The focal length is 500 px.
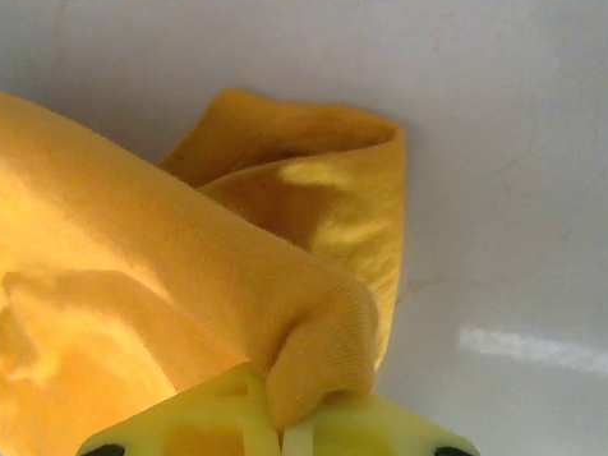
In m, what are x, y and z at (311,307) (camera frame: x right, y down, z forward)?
(0.001, 0.013, 0.084)

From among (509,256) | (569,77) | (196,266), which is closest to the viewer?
(196,266)

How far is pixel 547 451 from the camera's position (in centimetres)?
15.6

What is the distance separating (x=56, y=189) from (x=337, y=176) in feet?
0.237

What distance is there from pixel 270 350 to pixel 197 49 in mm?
117

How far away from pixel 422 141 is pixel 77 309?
136 mm

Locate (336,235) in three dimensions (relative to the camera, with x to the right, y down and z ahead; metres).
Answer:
(0.009, 0.002, 0.146)

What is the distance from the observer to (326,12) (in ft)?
0.462

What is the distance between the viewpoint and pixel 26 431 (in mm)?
239

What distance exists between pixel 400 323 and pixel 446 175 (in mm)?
51

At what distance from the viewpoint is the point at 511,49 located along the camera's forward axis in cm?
12.4

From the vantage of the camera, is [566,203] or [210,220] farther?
[566,203]

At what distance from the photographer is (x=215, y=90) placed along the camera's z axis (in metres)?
0.167

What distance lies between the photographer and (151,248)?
3.93 inches

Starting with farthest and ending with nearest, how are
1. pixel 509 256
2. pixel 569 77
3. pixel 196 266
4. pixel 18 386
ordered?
pixel 18 386, pixel 509 256, pixel 569 77, pixel 196 266

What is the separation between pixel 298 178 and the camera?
0.472ft

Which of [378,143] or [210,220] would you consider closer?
[210,220]

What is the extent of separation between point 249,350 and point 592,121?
0.097 meters

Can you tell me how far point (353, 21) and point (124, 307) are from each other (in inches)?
4.54

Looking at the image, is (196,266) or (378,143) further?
(378,143)

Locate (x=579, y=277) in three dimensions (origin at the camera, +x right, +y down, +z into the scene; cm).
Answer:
(7.1, 1.3, 13.5)

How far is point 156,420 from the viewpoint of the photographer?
0.227 ft

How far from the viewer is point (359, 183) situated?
14.1cm
